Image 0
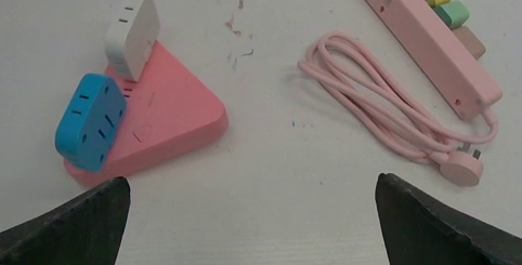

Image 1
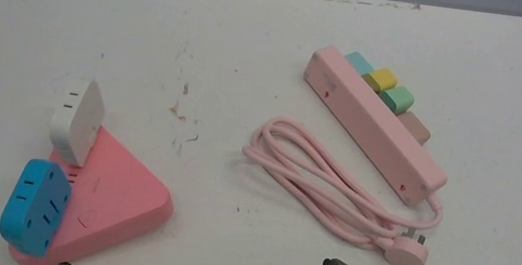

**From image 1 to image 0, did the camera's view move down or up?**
down

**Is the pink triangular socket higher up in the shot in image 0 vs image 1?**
yes

